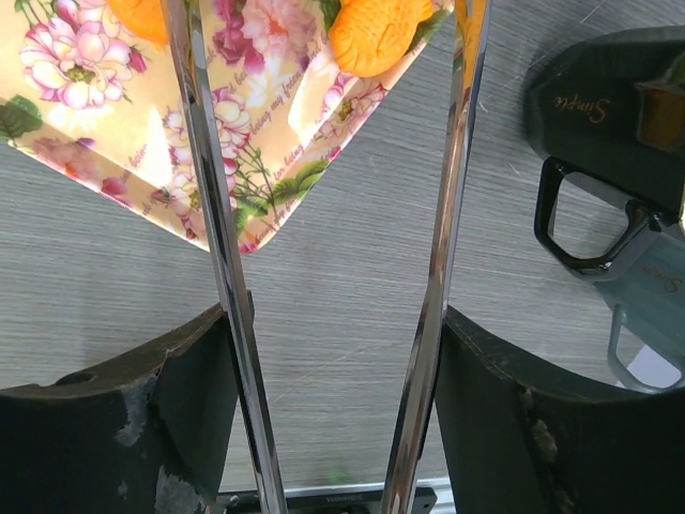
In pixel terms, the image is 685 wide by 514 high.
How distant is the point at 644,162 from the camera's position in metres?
0.16

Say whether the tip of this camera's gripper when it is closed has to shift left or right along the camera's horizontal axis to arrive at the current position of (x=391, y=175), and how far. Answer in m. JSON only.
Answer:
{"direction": "right", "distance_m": 0.029}

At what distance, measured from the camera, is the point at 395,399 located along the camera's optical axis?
0.33 m

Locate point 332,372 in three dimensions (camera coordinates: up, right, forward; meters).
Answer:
(-0.081, -0.008, 0.294)

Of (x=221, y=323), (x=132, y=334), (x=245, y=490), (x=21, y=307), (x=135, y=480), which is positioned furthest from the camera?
(x=245, y=490)

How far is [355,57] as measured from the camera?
18.1 centimetres

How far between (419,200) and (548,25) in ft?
0.38

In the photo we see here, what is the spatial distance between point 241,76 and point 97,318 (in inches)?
5.85

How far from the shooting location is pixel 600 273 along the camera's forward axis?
0.18 meters

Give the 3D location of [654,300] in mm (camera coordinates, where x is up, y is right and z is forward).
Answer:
(-29, 206, 275)

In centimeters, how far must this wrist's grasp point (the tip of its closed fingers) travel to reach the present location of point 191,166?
10.6

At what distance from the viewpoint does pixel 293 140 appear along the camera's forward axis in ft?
0.68

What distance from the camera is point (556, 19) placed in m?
0.22

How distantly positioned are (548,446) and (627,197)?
0.519ft

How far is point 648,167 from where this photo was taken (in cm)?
16.2

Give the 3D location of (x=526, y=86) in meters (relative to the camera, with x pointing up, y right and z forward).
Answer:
(0.096, 0.102, 0.234)

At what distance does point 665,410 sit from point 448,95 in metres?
0.21

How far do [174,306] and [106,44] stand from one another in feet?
0.43

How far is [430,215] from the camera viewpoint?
0.26 meters

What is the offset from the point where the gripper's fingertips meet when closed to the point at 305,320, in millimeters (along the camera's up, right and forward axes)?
(-23, -22, 117)

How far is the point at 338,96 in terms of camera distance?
0.20m

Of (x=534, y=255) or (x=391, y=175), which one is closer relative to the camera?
(x=391, y=175)

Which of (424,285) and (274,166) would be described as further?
(424,285)

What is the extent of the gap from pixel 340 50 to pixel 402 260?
13.1 cm

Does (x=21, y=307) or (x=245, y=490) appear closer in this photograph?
(x=21, y=307)

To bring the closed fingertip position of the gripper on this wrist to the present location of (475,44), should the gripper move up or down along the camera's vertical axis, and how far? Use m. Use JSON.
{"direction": "up", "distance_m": 0.074}

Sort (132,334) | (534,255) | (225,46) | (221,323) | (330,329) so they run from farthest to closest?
(534,255) > (330,329) > (132,334) > (225,46) > (221,323)
